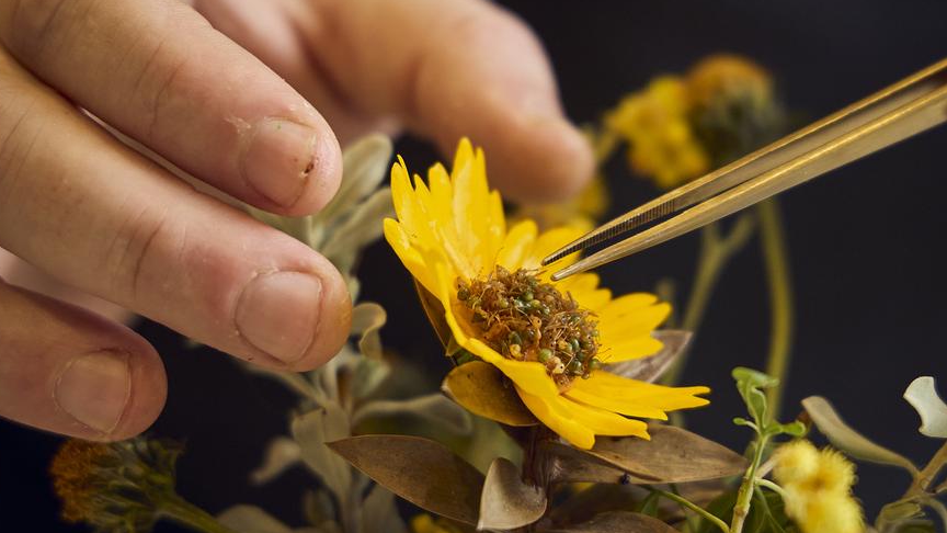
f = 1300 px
Question: Distance of the dried brown leaf located at column 652, row 457 relative to the flower center located at column 532, row 322? (Unit: mm) Return JSON.
Answer: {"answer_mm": 23}

Question: How far into the scene is the dried flower head located at column 528, row 306, counting from the camera? (Unit: mm) Return JSON.
Answer: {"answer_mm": 168}

Question: Give the depth of the metal tweezers located at column 842, row 134 relative to the camera. (Unit: mm) Return JSON.
Answer: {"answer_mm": 206}

Question: Next, the distance between the metal tweezers located at column 842, row 134 and the dried flower head located at column 528, row 306. (Unit: mm) Return JSON.
Answer: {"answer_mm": 67}

Question: What's the length of the vector from the spot at column 454, row 97 to the spot at column 178, row 133? (Unit: mm) Return JSON.
Answer: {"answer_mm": 112}

